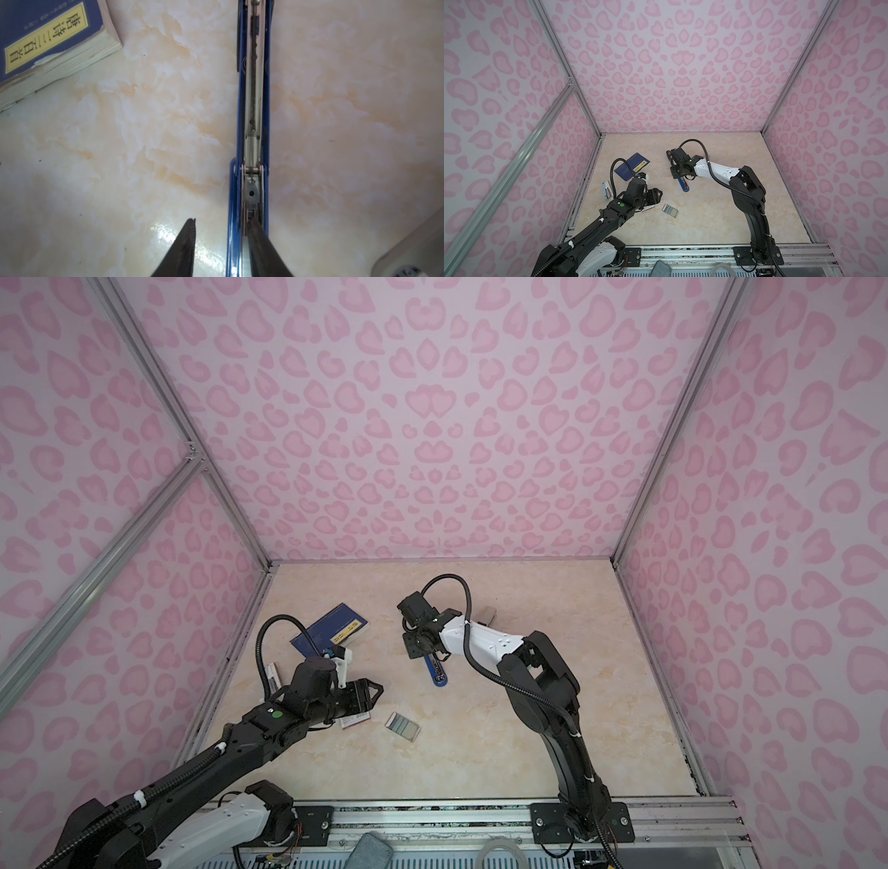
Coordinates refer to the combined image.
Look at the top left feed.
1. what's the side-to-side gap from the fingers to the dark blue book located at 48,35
0.159 m left.
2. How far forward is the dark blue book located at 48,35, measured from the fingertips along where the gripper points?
About 0.110 m.
